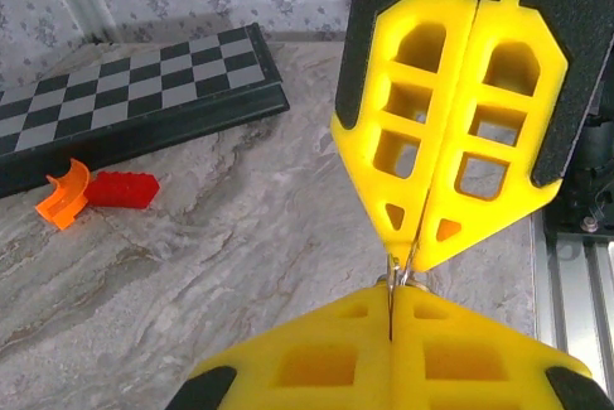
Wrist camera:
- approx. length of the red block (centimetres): 7
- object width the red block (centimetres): 3
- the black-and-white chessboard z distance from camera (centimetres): 57
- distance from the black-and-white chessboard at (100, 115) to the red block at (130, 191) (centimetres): 13
